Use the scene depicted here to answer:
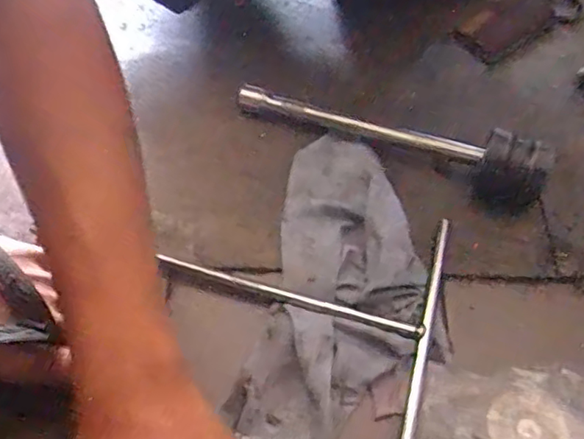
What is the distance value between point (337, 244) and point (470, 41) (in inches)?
10.43

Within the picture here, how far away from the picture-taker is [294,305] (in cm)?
41.5

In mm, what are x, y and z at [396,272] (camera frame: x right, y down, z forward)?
(76, 39, 426)

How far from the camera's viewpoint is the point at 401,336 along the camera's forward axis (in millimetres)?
404

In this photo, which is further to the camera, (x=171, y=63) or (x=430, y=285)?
(x=171, y=63)

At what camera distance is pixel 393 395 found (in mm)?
386

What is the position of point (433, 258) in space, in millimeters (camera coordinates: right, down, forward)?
(103, 29, 429)

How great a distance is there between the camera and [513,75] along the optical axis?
0.558 m

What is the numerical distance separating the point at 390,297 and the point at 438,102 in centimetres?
24.3

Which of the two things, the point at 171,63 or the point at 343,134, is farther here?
the point at 171,63

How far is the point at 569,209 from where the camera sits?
46.5 cm

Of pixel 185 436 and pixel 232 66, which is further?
pixel 232 66

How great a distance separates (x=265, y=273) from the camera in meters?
0.443

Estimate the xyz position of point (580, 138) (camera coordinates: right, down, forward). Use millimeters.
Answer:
(244, -68, 498)

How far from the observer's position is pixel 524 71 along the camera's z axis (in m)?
0.559

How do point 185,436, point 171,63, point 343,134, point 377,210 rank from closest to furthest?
point 185,436 < point 377,210 < point 343,134 < point 171,63

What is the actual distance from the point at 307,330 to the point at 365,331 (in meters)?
0.040

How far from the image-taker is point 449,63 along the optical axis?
22.38 inches

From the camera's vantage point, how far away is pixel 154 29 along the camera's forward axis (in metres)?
0.569

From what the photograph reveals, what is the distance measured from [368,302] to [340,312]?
2.2 centimetres

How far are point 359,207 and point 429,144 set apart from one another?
80 mm

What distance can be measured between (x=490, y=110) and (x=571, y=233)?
16.0cm

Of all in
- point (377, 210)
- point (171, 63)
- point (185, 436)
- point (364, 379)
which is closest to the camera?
point (185, 436)
